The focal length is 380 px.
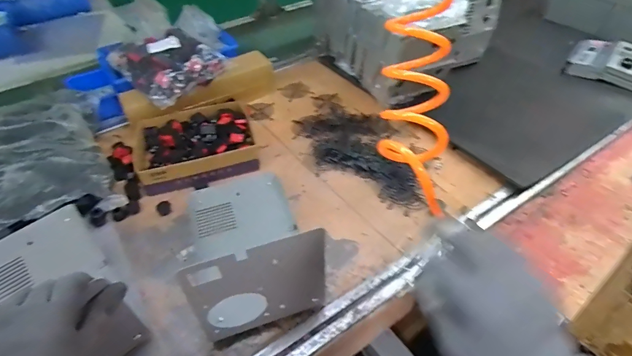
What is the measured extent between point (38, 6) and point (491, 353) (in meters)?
1.494

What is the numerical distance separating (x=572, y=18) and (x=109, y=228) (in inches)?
48.62

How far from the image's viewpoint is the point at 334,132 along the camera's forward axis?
2.579 ft

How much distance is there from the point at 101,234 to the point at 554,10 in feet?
4.078

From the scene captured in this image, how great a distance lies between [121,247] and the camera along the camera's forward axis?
1.972 feet

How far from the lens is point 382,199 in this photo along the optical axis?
66.5 cm

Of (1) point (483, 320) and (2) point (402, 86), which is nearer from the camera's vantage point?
(1) point (483, 320)

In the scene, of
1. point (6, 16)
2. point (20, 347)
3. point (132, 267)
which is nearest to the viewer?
point (20, 347)

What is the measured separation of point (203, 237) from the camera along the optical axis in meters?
0.608

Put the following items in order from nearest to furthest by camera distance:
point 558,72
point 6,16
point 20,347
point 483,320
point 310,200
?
point 483,320 < point 20,347 < point 310,200 < point 558,72 < point 6,16

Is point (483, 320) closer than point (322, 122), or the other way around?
point (483, 320)

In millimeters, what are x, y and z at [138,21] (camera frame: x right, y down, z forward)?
(-459, -406, 977)

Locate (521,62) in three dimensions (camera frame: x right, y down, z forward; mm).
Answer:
(520, -294, 953)

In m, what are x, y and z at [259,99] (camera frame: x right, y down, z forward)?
(-0.133, -0.186, 0.899)

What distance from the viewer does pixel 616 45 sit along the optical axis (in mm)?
908

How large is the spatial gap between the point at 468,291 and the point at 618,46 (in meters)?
0.972

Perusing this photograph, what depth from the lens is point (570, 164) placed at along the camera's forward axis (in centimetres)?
69.9

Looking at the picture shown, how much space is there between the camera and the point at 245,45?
4.059 ft

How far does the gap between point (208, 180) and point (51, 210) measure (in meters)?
0.242

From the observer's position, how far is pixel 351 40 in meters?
0.919

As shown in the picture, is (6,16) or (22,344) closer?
(22,344)

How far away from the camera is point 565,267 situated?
560mm

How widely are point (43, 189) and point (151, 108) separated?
232 mm
